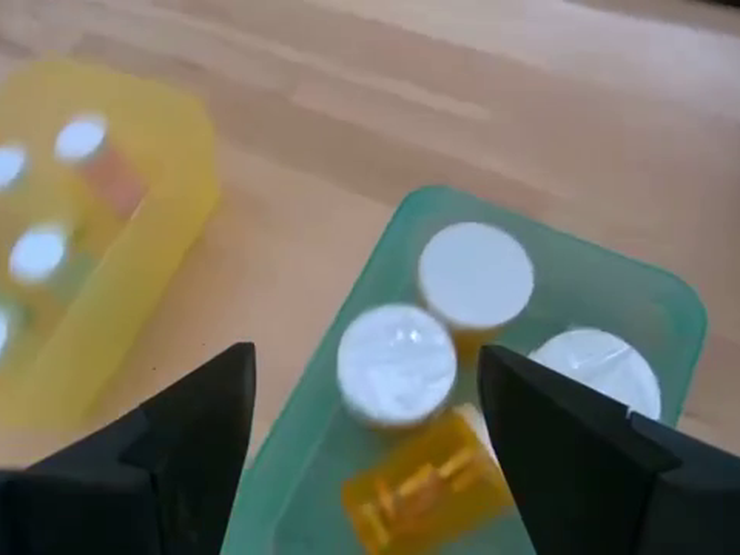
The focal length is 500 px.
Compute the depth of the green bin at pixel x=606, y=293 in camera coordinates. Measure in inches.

Approximately 10.8 inches

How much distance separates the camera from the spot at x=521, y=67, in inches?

Approximately 13.8 inches

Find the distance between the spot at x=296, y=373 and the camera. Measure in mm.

Approximately 260 millimeters

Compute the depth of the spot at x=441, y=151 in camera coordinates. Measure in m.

Approximately 0.320 meters

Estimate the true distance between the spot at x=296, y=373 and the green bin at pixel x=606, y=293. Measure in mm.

Approximately 171 millimeters

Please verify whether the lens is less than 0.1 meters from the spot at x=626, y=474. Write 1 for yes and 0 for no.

1

